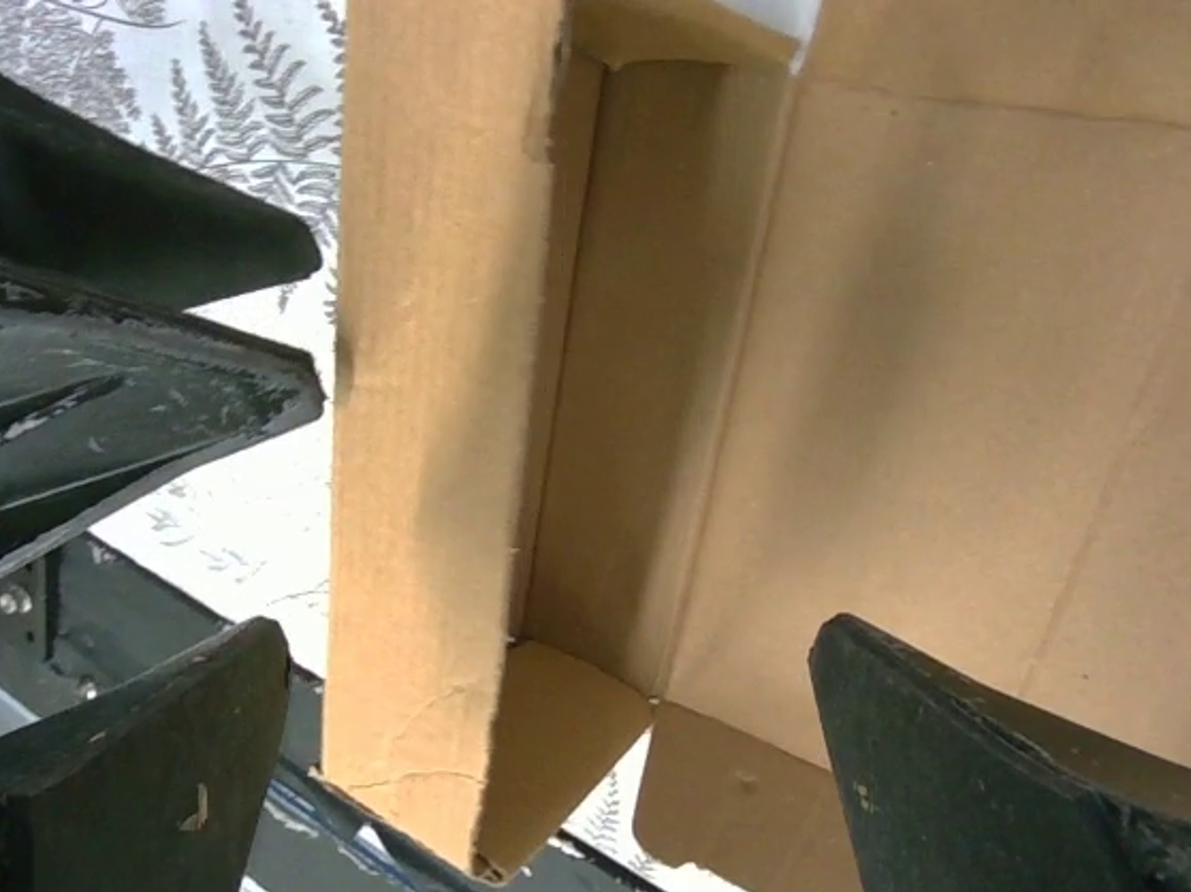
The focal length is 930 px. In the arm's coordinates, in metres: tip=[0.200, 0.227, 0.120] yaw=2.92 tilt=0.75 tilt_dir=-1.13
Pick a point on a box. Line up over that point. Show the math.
Box: pixel (933, 342)
Where the gripper would land: (771, 478)
Gap right in the image ≈ 0.037 m
Gap up in the image ≈ 0.038 m
Image right, in the arm's axes = (cos(yaw), sin(yaw)) = (cos(2.92), sin(2.92)) = (-0.976, 0.220)
Image up, in the arm's axes = (-sin(yaw), cos(yaw)) = (-0.220, -0.976)
Move = gap right × image right + gap up × image up = 0.037 × (-0.976, 0.220) + 0.038 × (-0.220, -0.976) = (-0.044, -0.029) m
New position = tip + move = (0.200, 0.227) + (-0.044, -0.029) = (0.156, 0.198) m
Distance to move = √((-0.044)² + (-0.029)²) = 0.053 m
Lined up to begin with (within 0.02 m)? 0.053 ≥ 0.02, so no
